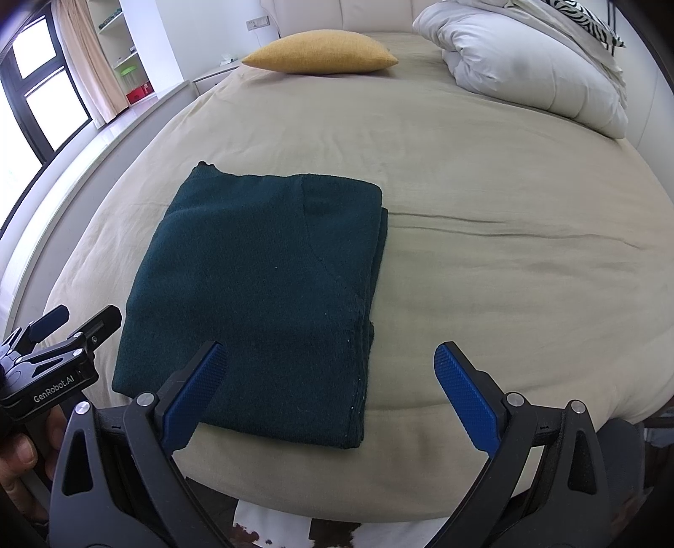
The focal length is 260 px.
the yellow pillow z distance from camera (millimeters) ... 487
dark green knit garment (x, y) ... (261,287)
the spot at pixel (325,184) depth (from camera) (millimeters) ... 255
